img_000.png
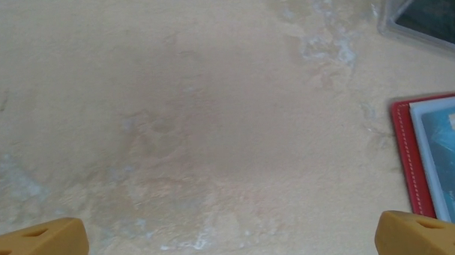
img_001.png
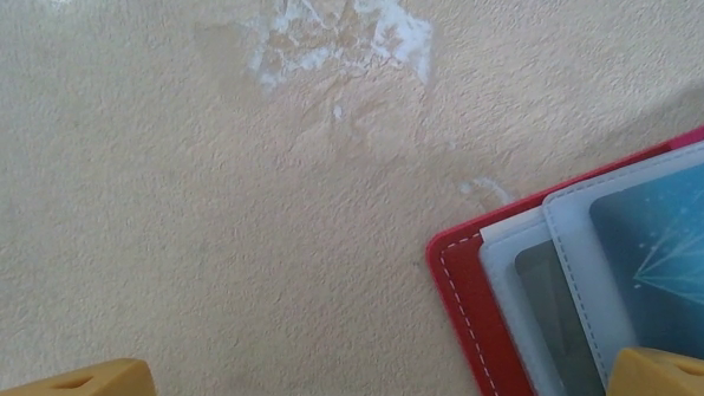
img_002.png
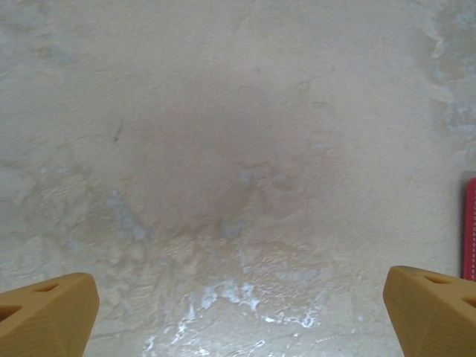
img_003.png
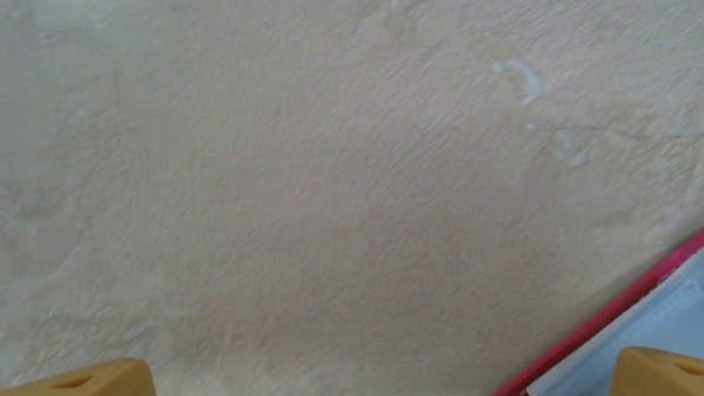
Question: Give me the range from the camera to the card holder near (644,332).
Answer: about 12.0 centimeters

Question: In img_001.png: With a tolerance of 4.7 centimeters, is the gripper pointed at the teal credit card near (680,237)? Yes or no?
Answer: no

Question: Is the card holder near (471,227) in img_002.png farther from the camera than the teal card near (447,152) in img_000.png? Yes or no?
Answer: no

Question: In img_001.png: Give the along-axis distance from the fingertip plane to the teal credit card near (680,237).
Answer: about 0.9 centimeters

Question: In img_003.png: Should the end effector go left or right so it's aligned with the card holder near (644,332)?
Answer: right

